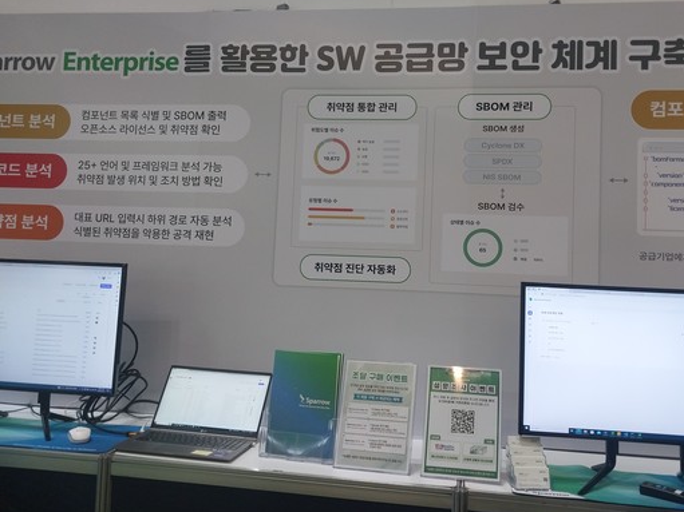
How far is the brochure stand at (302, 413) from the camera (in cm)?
179.4
